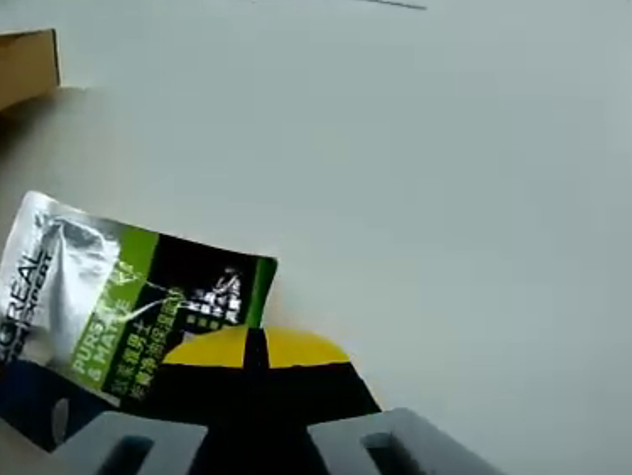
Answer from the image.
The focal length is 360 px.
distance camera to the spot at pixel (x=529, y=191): 0.164 metres
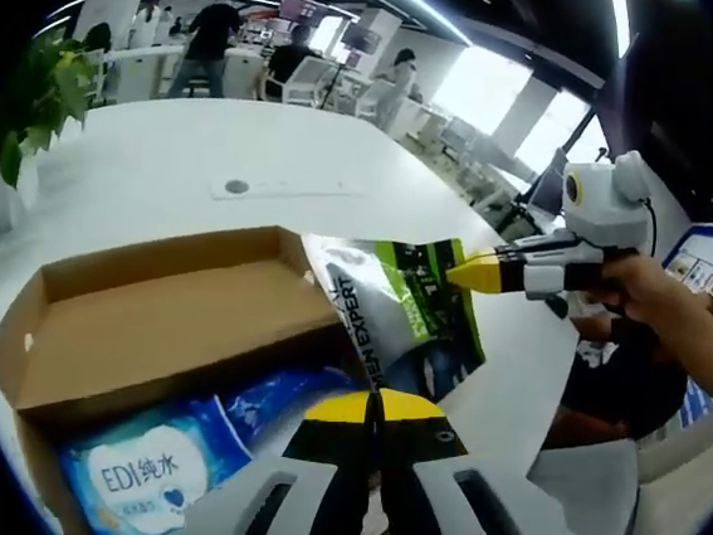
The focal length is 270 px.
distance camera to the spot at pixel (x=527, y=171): 3.669 metres
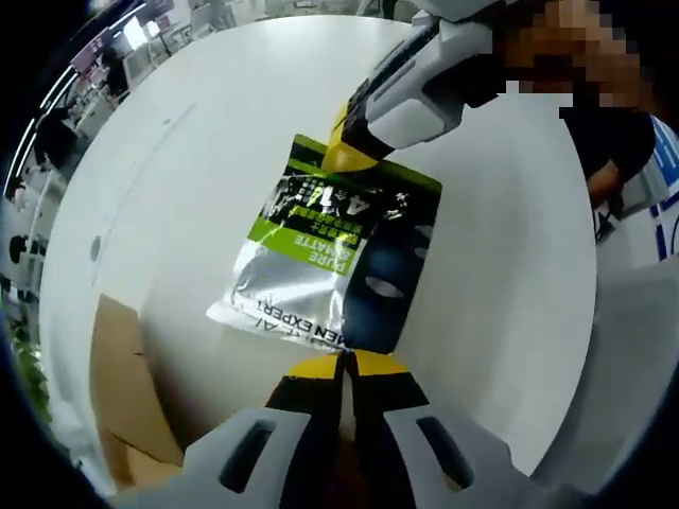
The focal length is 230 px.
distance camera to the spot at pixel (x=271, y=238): 0.146 metres
